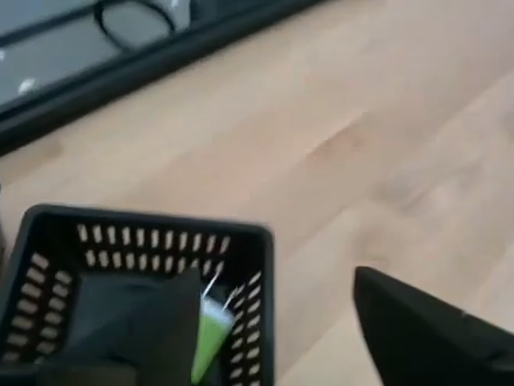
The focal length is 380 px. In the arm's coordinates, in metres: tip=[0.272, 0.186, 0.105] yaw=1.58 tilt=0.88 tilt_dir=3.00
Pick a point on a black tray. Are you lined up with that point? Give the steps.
Black tray: pixel (143, 233)
Spot straight below the gripper: (228, 342)
Error right in the image: about -0.047 m
Error up in the image: about 0.044 m
Image right, in the arm's axes = (cos(yaw), sin(yaw)) = (cos(1.58), sin(1.58)) = (-0.009, 1.000)
Image up, in the arm's axes = (-sin(yaw), cos(yaw)) = (-1.000, -0.009)
Move = error right * image right + error up * image up = -0.047 * (-0.009, 1.000) + 0.044 * (-1.000, -0.009) = (-0.044, -0.047) m
Goal = tip + move = (0.272, 0.186) + (-0.044, -0.047) = (0.228, 0.139) m
Length of the move = sqrt((-0.044)^2 + (-0.047)^2) = 0.064 m
Lined up (within 0.02 m)? 0.064 >= 0.02, so no
